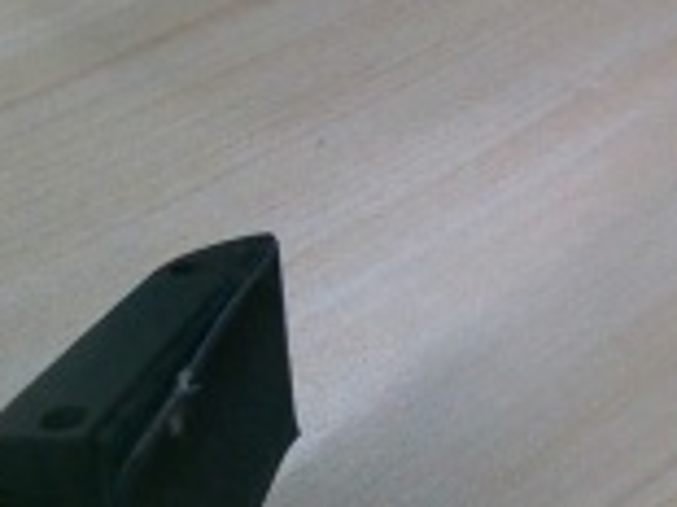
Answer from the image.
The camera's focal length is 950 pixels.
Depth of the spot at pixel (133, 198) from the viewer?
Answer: 15.2 cm
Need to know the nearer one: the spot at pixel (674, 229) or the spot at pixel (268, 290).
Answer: the spot at pixel (268, 290)
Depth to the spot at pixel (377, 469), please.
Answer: 13.5 cm
